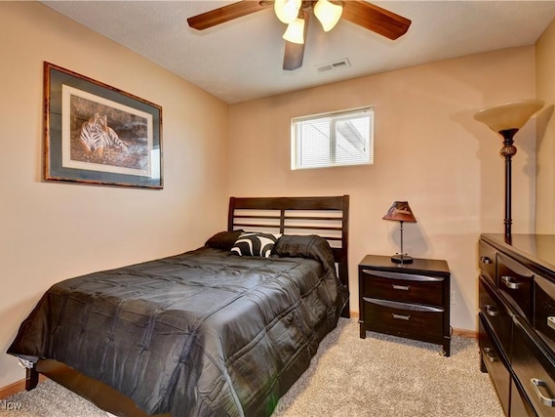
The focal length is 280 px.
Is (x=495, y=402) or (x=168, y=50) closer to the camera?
(x=495, y=402)

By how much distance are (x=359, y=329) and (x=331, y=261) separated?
26.4 inches

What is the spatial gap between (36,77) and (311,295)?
2515mm

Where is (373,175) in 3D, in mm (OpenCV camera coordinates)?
(1012, -349, 2928)

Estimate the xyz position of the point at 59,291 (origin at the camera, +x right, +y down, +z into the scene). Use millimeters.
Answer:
(-1404, 534, 1800)

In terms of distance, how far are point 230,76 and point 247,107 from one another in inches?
27.7

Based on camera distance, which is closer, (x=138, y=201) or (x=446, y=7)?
(x=446, y=7)

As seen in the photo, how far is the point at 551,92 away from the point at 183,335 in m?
2.93

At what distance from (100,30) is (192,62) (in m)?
0.75

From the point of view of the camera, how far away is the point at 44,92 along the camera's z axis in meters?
1.93

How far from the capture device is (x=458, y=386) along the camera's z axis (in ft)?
5.92

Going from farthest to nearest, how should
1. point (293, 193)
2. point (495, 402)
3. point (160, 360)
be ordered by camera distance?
point (293, 193), point (495, 402), point (160, 360)

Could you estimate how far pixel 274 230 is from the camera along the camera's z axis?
135 inches

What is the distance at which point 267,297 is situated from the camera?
1.70 m

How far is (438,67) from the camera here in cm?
263

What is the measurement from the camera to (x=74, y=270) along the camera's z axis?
6.95ft

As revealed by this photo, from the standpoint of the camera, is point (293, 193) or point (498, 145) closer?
point (498, 145)

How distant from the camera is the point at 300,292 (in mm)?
2108

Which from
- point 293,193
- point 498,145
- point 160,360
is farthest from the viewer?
point 293,193

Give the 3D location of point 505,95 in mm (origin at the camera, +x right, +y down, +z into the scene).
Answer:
(1993, -986, 2408)

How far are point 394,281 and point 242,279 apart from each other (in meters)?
1.29

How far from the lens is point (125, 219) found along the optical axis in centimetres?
249

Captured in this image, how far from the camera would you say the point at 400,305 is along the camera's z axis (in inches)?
90.7
